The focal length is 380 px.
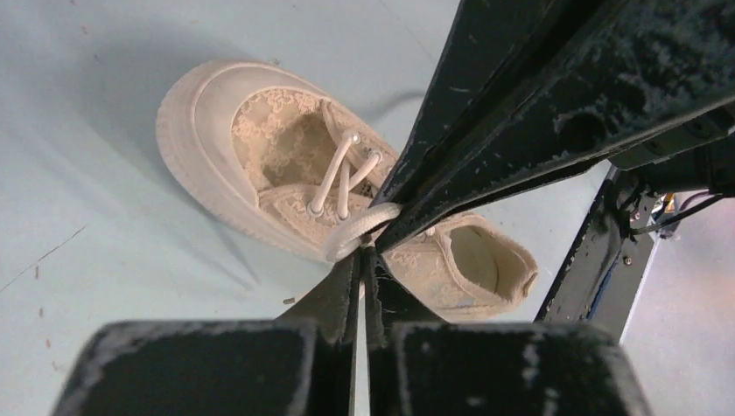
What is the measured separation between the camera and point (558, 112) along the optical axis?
0.07 meters

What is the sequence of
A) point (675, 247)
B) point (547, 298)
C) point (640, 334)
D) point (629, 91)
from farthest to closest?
point (675, 247), point (640, 334), point (547, 298), point (629, 91)

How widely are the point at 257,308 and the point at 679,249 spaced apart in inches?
23.35

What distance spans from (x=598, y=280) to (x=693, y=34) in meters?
0.44

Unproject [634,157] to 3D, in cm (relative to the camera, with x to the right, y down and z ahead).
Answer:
(8.1, -1.5, 11.3)

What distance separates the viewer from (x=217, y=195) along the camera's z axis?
0.640 ft

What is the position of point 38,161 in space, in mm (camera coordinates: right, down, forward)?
(-164, -23, 186)

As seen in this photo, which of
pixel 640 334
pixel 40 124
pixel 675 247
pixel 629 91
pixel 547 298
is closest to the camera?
pixel 629 91

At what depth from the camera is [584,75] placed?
0.06 metres

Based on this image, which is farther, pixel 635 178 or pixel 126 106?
pixel 635 178

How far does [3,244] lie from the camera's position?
0.18 m

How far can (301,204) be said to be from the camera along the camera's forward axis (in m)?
0.20

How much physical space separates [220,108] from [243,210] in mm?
52

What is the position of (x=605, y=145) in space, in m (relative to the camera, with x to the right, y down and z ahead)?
(0.044, -0.011, 0.068)

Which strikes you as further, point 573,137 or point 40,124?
point 40,124

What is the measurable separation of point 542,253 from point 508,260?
15.0 cm

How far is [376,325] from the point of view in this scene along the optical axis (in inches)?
2.92

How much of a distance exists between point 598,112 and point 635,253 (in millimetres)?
498

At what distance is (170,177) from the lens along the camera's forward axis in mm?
215

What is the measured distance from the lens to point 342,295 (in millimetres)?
92

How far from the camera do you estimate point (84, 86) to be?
0.653 ft

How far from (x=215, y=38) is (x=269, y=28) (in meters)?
0.04
